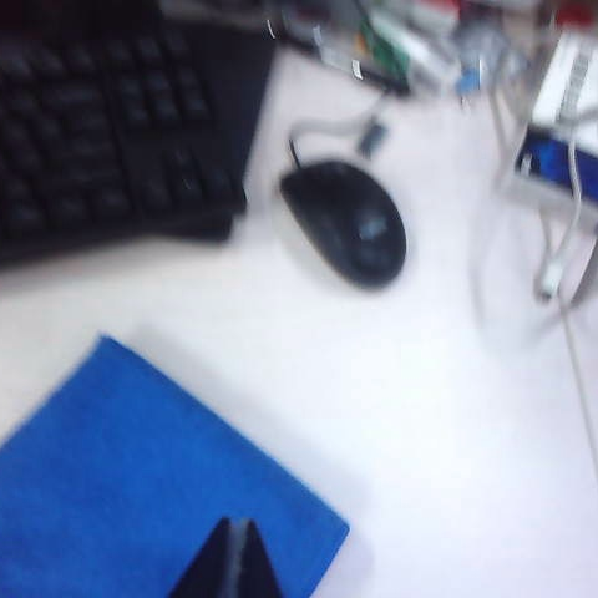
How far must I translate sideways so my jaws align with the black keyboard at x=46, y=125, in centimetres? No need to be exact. Left by 14 cm
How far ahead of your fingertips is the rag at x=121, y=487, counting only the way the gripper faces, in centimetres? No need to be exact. Approx. 14 cm
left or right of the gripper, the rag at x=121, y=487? Left
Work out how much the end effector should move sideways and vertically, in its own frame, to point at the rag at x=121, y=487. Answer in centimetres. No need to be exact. Left by 8 cm; down by 14 cm
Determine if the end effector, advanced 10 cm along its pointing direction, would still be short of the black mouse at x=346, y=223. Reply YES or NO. YES
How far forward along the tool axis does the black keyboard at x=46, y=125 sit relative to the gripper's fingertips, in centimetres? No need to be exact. Approx. 29 cm
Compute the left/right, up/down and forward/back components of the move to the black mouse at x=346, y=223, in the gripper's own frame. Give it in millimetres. Right by 41 mm; down by 52 mm; forward by 273 mm
